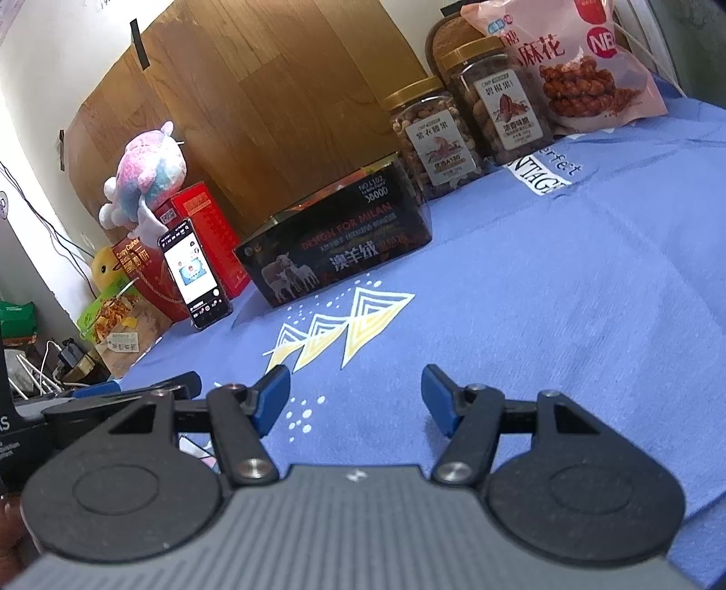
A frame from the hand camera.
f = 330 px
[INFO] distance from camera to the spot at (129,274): 53.7 cm
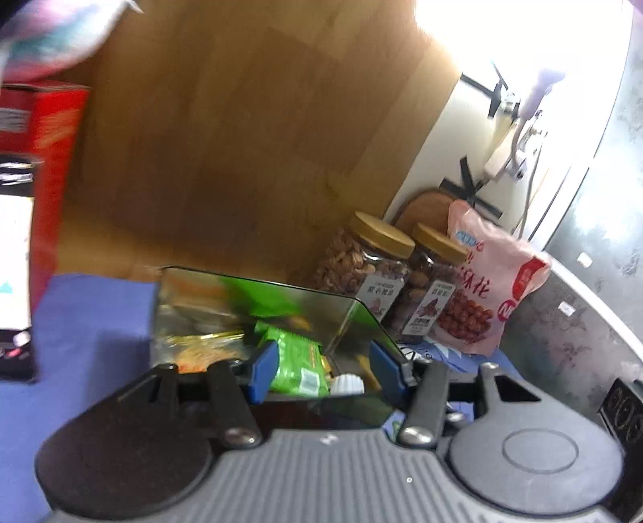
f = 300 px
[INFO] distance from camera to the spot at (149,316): 25.6 cm
